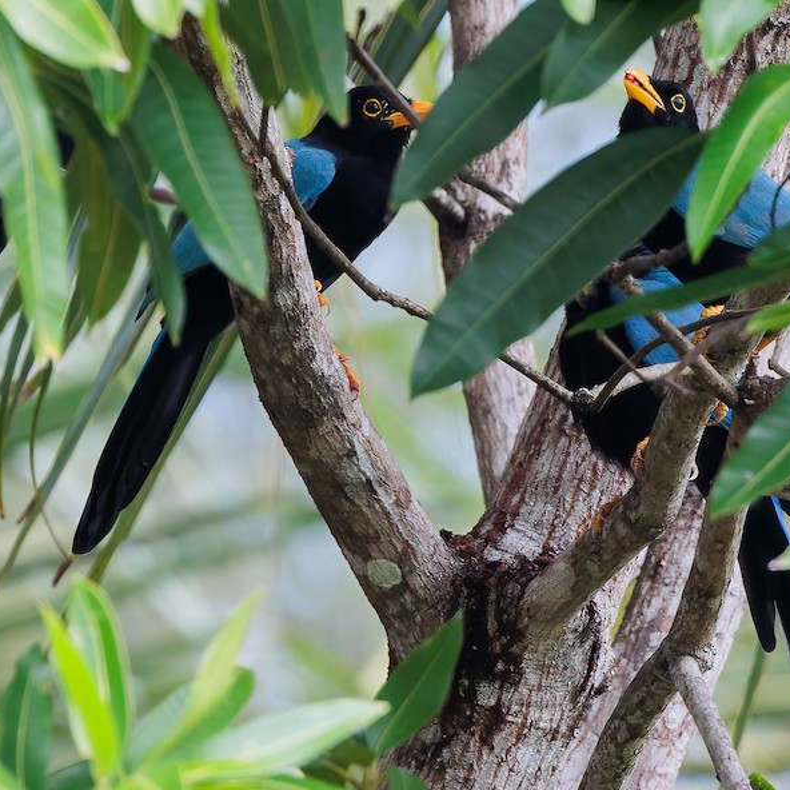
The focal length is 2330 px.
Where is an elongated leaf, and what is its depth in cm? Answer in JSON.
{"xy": [551, 251], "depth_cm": 129.1}
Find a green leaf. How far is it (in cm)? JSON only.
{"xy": [15, 155], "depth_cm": 114.7}
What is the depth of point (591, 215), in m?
1.301
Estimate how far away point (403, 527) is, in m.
1.789
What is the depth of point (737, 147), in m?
1.218
